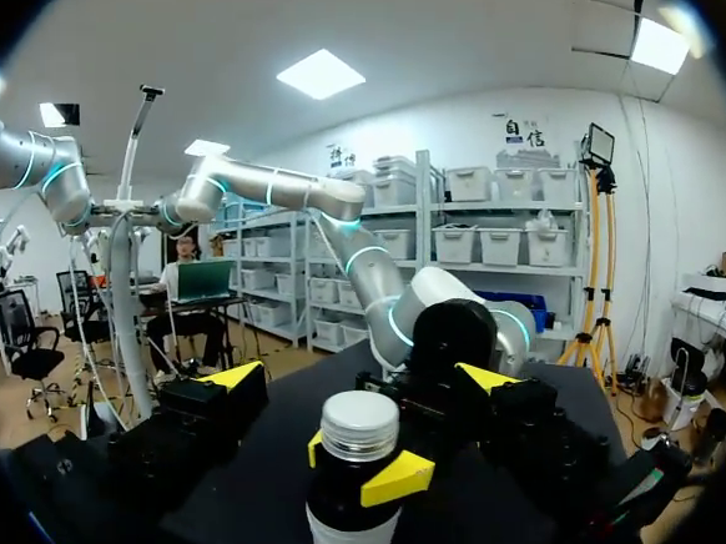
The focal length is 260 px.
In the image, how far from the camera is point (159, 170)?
3641 millimetres

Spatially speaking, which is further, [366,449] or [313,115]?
[313,115]

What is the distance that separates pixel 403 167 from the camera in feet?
6.36

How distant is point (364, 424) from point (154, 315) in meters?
1.42

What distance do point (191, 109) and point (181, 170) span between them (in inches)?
91.67

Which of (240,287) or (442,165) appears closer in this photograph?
(442,165)

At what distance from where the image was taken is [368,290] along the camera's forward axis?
0.47 metres

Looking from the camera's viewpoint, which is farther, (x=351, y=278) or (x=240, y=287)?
(x=240, y=287)

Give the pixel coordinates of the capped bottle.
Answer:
[353, 507]

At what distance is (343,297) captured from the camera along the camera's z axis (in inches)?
85.96

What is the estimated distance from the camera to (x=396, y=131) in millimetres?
2428

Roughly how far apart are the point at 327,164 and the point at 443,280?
2.96 metres

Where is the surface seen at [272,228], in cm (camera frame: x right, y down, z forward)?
(-111.5, -53.5, 309.1)

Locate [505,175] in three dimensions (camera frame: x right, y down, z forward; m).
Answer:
(0.950, -0.647, 1.484)

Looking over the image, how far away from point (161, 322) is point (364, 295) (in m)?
1.93

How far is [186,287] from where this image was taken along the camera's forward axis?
4.066 ft

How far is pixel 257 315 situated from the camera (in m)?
2.94

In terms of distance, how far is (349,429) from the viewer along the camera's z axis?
108 millimetres
